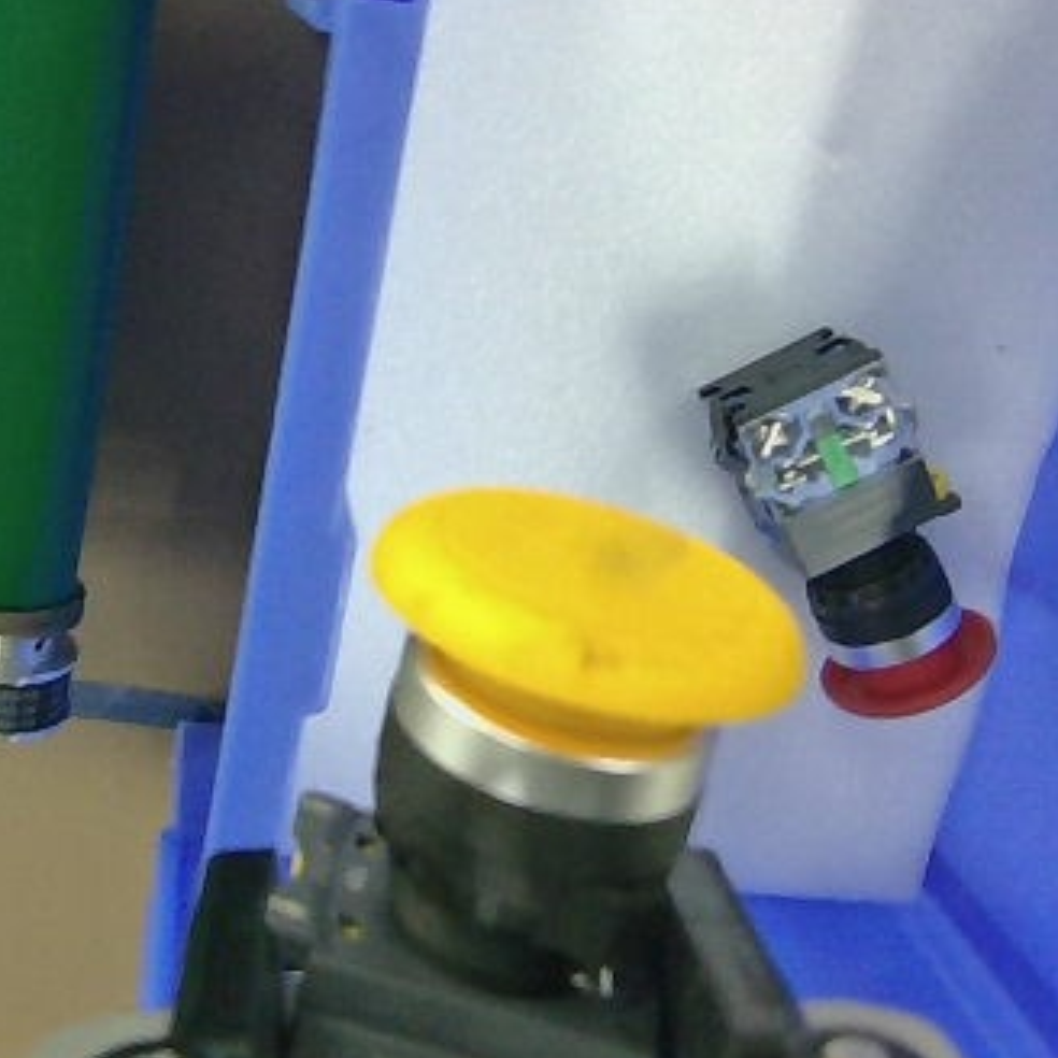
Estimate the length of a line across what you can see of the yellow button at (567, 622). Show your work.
Actual size ≈ 4.3 cm
Opposite edges: (375, 558), (788, 696)
Size in pixels = sqrt((788 - 375)^2 + (696 - 558)^2) = 435 px
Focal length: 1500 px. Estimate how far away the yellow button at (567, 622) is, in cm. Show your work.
Depth = focal length * actual size / size in pixels = 1500 * 4.3 / 435 = 14.8 cm
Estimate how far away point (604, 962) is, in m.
0.14
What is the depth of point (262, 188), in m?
0.34
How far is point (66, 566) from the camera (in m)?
0.30
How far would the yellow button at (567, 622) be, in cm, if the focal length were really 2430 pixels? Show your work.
Depth = focal length * actual size / size in pixels = 2430 * 4.3 / 435 = 24.0 cm
